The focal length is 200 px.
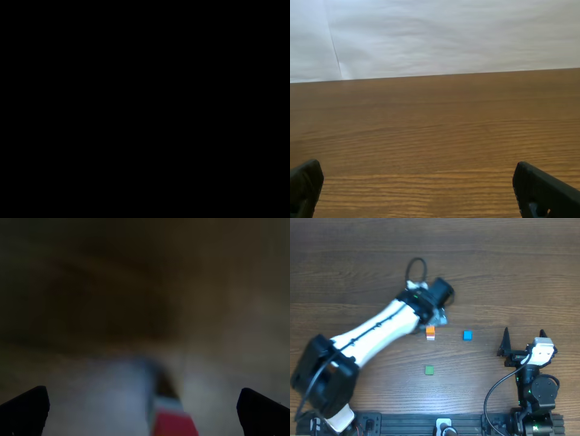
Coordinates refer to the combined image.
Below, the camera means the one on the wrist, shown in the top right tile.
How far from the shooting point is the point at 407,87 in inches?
22.36

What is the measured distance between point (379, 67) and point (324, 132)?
288 mm

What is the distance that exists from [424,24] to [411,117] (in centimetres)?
28.5

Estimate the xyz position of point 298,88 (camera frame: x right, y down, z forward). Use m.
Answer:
(-0.416, -0.062, 0.565)

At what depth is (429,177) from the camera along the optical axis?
11.98 inches

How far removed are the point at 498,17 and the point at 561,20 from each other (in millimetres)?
184

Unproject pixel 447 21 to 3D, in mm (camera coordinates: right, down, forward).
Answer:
(33, -246, 563)

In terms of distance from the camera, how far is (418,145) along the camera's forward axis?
0.364 metres

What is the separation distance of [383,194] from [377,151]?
0.306 ft

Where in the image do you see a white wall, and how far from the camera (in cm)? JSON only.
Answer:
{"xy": [466, 37], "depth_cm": 59.2}

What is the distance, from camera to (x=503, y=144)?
37.2 cm

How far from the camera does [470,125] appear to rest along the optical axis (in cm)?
41.9

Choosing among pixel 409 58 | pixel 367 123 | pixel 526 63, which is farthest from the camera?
pixel 526 63

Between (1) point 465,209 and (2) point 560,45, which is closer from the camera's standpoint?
(1) point 465,209

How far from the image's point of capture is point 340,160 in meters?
0.330

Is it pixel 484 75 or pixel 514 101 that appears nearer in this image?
pixel 514 101

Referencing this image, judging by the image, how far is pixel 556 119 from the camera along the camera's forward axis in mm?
441

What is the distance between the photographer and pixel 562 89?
22.02 inches
